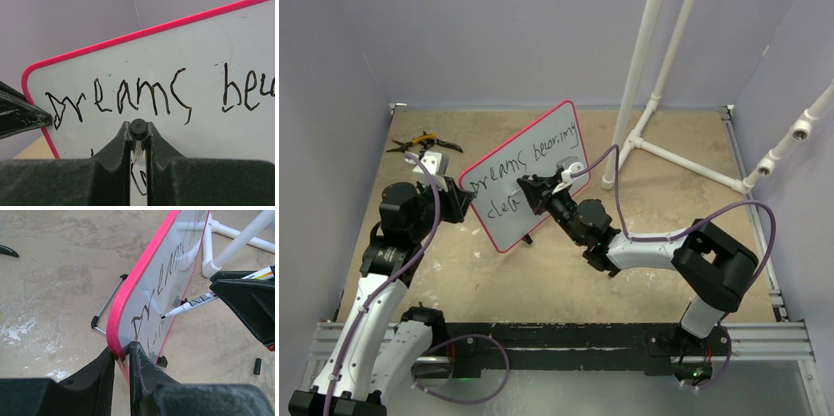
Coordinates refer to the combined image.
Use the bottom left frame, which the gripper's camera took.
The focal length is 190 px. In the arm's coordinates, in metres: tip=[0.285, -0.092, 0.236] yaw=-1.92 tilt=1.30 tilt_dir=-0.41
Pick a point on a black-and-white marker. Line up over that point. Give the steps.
Black-and-white marker: pixel (204, 299)
Going straight down, the gripper lands at: (125, 344)
Error right in the image ≈ 0.096 m
Error up in the image ≈ 0.067 m
Image right, in the arm's axes = (cos(yaw), sin(yaw)) = (cos(-1.92), sin(-1.92)) = (-0.342, -0.940)
Image up, in the arm's axes = (-sin(yaw), cos(yaw)) = (0.940, -0.342)
Move = error right × image right + error up × image up = 0.096 × (-0.342, -0.940) + 0.067 × (0.940, -0.342) = (0.030, -0.113) m
New position = tip + move = (0.285, -0.092) + (0.030, -0.113) = (0.315, -0.205) m
Distance to move = √(0.030² + (-0.113)²) = 0.117 m
Lined up already (within 0.02 m)? 0.117 ≥ 0.02, so no
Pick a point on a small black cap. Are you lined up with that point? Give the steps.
Small black cap: pixel (257, 366)
Going straight down, the gripper lands at: (125, 344)
Error right in the image ≈ 0.352 m
Error up in the image ≈ 0.035 m (measured parallel to the ground, though from here the point appears below the landing spot)
Image right, in the arm's axes = (cos(yaw), sin(yaw)) = (cos(-1.92), sin(-1.92)) = (-0.342, -0.940)
Image up, in the arm's axes = (-sin(yaw), cos(yaw)) = (0.940, -0.342)
Move = error right × image right + error up × image up = 0.352 × (-0.342, -0.940) + 0.035 × (0.940, -0.342) = (-0.087, -0.343) m
New position = tip + move = (0.285, -0.092) + (-0.087, -0.343) = (0.198, -0.435) m
Distance to move = √((-0.087)² + (-0.343)²) = 0.354 m
Lined up (within 0.02 m)? 0.354 ≥ 0.02, so no
